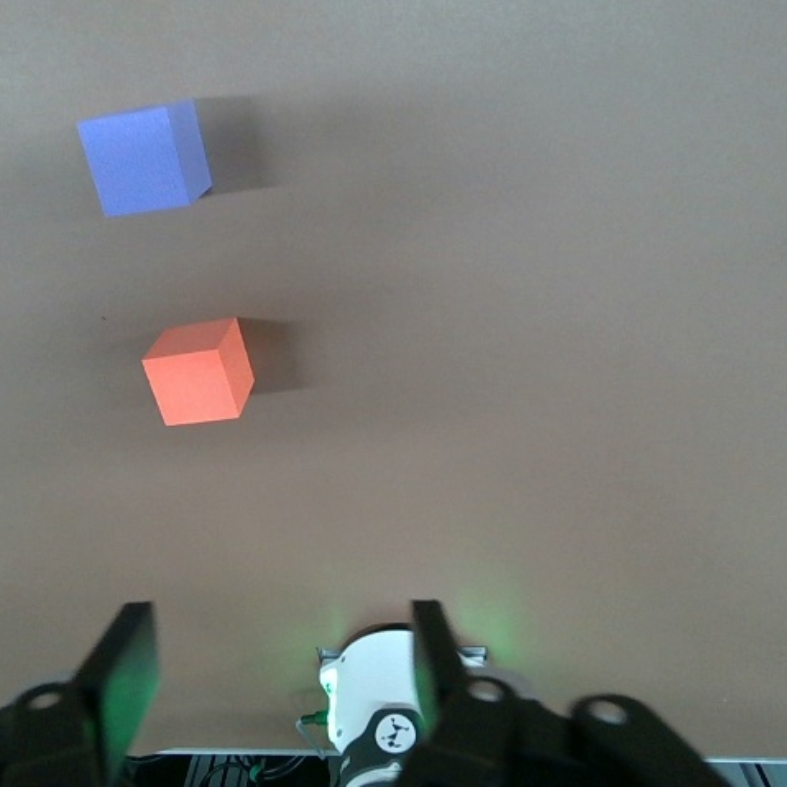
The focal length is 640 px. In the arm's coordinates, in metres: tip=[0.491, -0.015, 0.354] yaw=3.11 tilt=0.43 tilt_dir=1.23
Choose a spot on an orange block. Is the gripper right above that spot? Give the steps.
Orange block: pixel (197, 368)
Going straight down, the gripper lands at: (370, 237)
Gap right in the picture: about -0.122 m
Gap up in the picture: about -0.086 m
Picture right, in the arm's axes = (cos(yaw), sin(yaw)) = (cos(3.11), sin(3.11)) = (-1.000, 0.032)
Picture up, in the arm's axes = (-sin(yaw), cos(yaw)) = (-0.032, -1.000)
Move = gap right * picture right + gap up * picture up = -0.122 * (-1.000, 0.032) + (-0.086) * (-0.032, -1.000) = (0.125, 0.082) m
Target = tip + move = (0.491, -0.015) + (0.125, 0.082) = (0.616, 0.067) m
Length of the move = sqrt(0.125^2 + 0.082^2) = 0.149 m
Lined up (within 0.02 m)? 0.149 >= 0.02, so no
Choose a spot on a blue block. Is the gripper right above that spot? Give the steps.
Blue block: pixel (147, 158)
Going straight down, the gripper lands at: (370, 237)
Gap right in the picture: about -0.137 m
Gap up in the picture: about 0.065 m
Picture right, in the arm's axes = (cos(yaw), sin(yaw)) = (cos(3.11), sin(3.11)) = (-1.000, 0.032)
Picture up, in the arm's axes = (-sin(yaw), cos(yaw)) = (-0.032, -1.000)
Move = gap right * picture right + gap up * picture up = -0.137 * (-1.000, 0.032) + 0.065 * (-0.032, -1.000) = (0.135, -0.069) m
Target = tip + move = (0.491, -0.015) + (0.135, -0.069) = (0.626, -0.084) m
Length of the move = sqrt(0.135^2 + (-0.069)^2) = 0.152 m
Lined up (within 0.02 m)? 0.152 >= 0.02, so no
